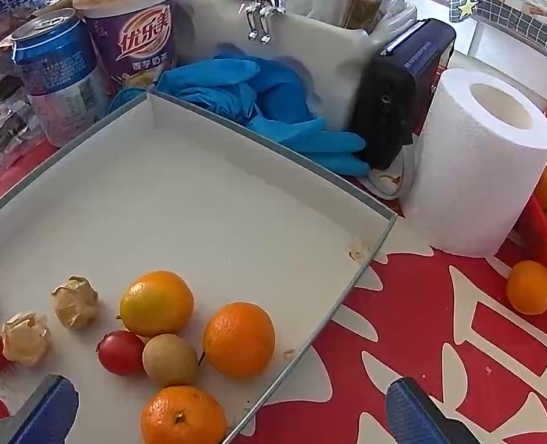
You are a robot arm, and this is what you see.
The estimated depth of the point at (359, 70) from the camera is 23.2 centimetres.
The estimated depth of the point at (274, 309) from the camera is 20.0 centimetres.
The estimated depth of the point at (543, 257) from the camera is 20.7 centimetres.
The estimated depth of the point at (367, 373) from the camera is 18.2 centimetres.
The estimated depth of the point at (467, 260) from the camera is 23.1 centimetres.
